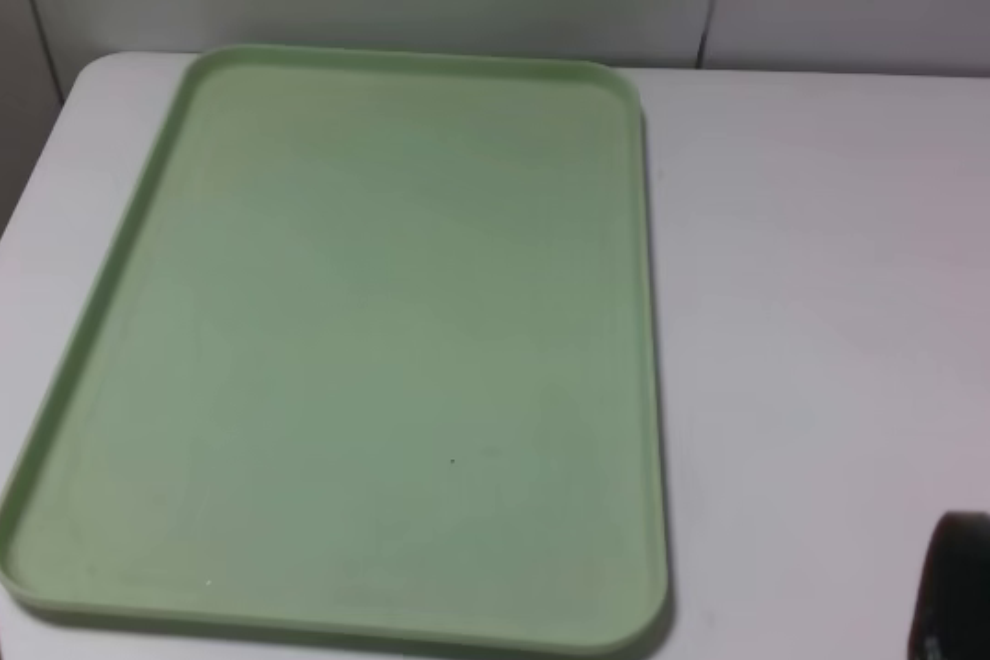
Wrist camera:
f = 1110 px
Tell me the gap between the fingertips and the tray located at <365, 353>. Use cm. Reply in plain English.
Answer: Around 40.1 cm, I'd say.
